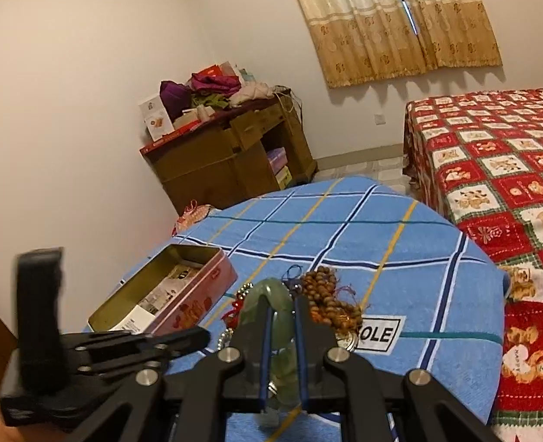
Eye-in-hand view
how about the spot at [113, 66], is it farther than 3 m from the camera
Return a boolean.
False
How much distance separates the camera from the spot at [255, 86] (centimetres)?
Around 158.9 cm.
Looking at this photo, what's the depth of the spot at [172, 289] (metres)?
I'd estimate 0.385 m.
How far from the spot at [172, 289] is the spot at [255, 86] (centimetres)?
155.8 cm
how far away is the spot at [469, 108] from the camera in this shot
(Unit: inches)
About 27.0 in.
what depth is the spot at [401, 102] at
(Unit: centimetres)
Its depth is about 180.2 cm.
